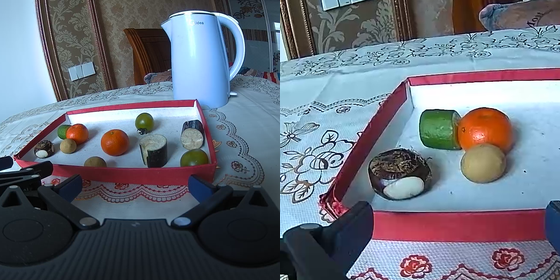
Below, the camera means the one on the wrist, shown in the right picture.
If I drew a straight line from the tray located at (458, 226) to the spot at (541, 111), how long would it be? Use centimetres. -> ~17.9 cm
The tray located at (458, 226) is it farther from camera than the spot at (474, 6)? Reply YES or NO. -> NO
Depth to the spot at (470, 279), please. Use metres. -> ~0.182 m
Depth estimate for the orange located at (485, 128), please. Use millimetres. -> ~260 mm
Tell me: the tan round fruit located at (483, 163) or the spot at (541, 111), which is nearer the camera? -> The tan round fruit located at (483, 163)
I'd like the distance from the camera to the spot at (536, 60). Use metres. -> ~0.451 m
